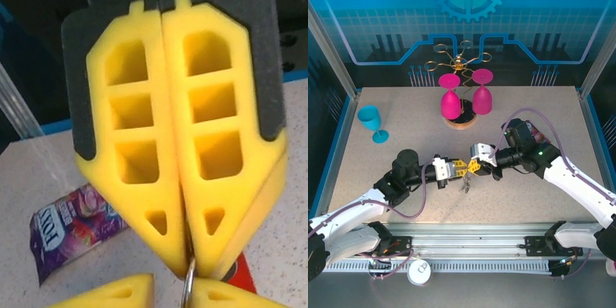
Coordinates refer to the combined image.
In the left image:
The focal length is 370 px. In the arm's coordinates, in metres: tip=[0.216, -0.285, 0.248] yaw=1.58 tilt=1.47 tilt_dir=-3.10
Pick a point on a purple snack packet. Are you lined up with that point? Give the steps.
Purple snack packet: at (74, 228)
Spot straight below the gripper: (169, 295)
Offset right in the image ≈ -0.202 m
Offset up in the image ≈ 0.285 m
Image right, in the arm's axes = (cos(yaw), sin(yaw)) = (cos(1.58), sin(1.58)) = (-0.009, 1.000)
Image up, in the arm's axes = (-sin(yaw), cos(yaw)) = (-1.000, -0.009)
Move = offset right · image right + offset up · image up = -0.202 · (-0.009, 1.000) + 0.285 · (-1.000, -0.009) = (-0.283, -0.205) m
Target = tip + move = (0.216, -0.285) + (-0.283, -0.205) = (-0.067, -0.490) m
Distance to move = √((-0.283)² + (-0.205)²) = 0.349 m
Lined up (within 0.02 m)? 0.349 ≥ 0.02, so no
